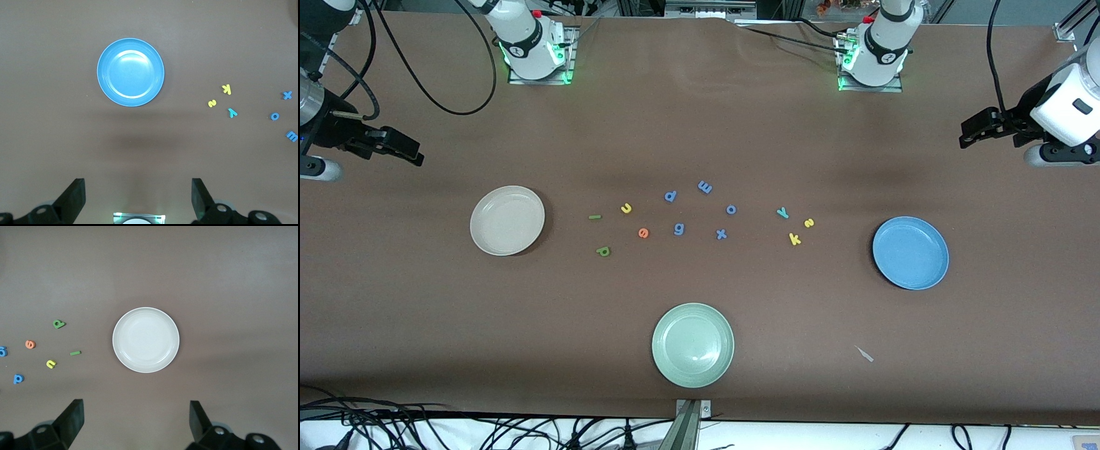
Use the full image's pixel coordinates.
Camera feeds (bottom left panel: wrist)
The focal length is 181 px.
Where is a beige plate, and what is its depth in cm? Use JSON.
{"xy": [145, 340], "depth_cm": 55.4}
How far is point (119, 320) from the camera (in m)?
0.521
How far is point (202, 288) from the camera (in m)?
0.526
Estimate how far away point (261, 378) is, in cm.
57.7
